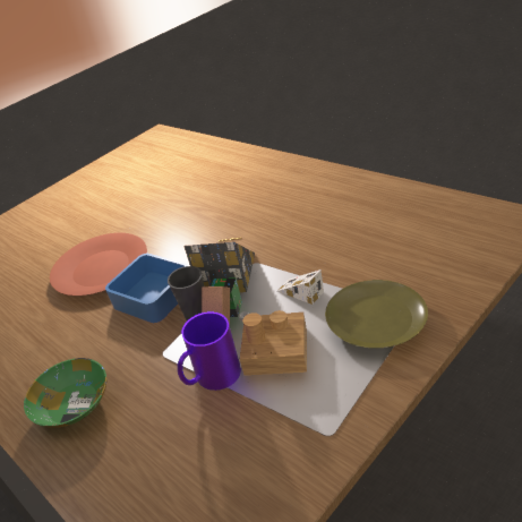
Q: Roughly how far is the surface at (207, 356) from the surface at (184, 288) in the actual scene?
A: 18.5 cm
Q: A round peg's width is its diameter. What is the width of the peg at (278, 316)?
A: 3.2 cm
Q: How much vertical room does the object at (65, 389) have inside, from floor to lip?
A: 3.6 cm
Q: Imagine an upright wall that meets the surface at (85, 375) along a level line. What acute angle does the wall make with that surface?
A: 46 deg
